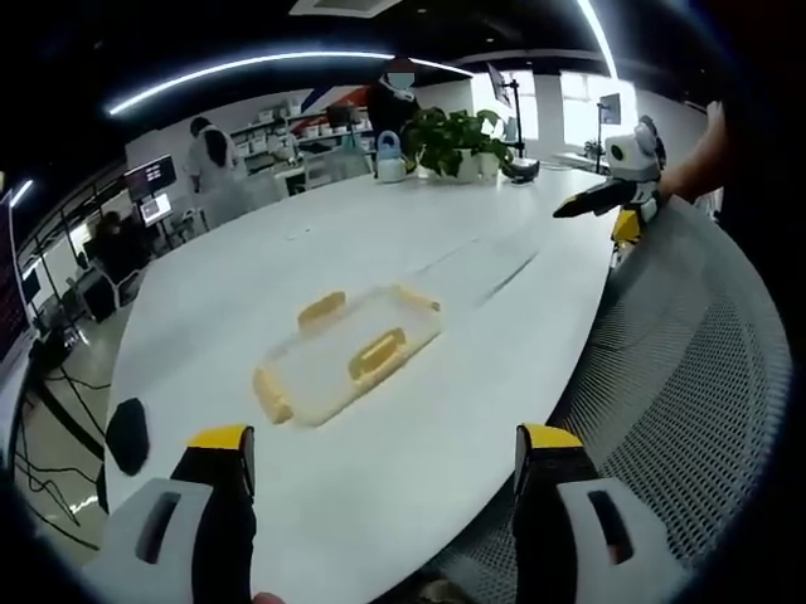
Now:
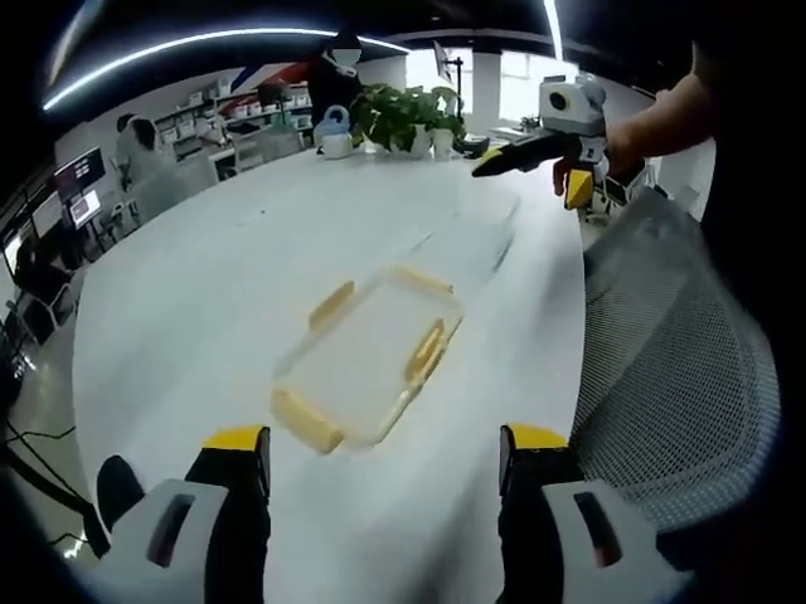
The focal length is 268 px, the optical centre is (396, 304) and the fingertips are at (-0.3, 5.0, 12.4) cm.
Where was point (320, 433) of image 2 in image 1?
[274, 404]
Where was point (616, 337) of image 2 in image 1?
[618, 364]
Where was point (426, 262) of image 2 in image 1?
[426, 282]
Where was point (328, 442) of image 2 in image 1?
[277, 413]
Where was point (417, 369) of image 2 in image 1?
[365, 368]
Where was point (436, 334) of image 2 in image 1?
[390, 340]
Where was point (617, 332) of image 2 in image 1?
[620, 360]
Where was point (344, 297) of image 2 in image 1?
[334, 306]
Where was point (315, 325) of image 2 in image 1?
[303, 325]
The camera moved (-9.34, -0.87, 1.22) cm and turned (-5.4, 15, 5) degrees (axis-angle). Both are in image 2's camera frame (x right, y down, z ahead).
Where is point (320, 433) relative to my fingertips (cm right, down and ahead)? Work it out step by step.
Match in image 1: (274, 404)
Lens distortion: too large to triangulate
Estimated depth ≈ 16.2 cm
Right of the camera ≈ -5.2 cm
Down from the camera ≈ 8.8 cm
Offset = (right, down, depth) - fingertips = (-5.2, 8.8, 16.2) - (-0.3, 5.0, 12.4) = (-4.9, 3.8, 3.8) cm
Would closing now pinch that exact spot? no
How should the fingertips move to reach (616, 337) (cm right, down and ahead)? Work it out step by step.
Match in image 1: (618, 364)
Lens distortion: too large to triangulate
Estimated depth ≈ 21.5 cm
Right of the camera ≈ 23.8 cm
Down from the camera ≈ 3.6 cm
Offset = (right, down, depth) - fingertips = (23.8, 3.6, 21.5) - (-0.3, 5.0, 12.4) = (24.1, -1.4, 9.1) cm
Would closing now pinch that exact spot? no
